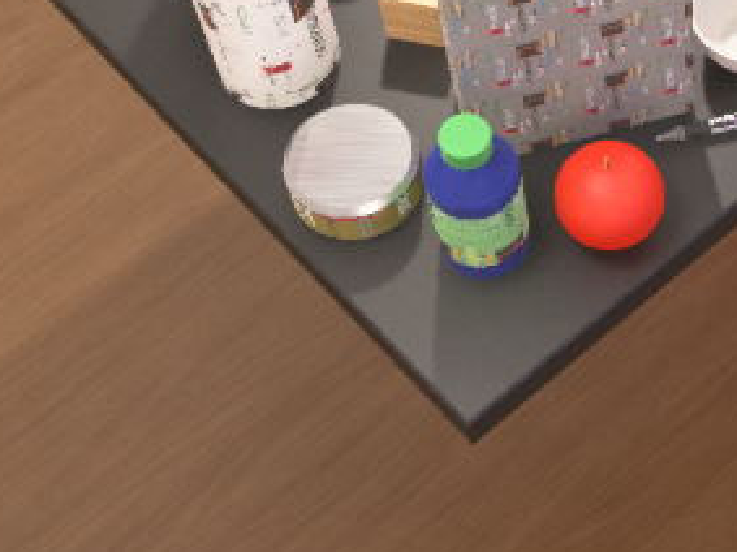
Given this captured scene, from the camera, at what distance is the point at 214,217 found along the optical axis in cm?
216.5

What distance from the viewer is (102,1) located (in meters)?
1.296

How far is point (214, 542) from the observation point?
1.966 m

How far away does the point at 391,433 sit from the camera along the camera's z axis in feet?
6.545
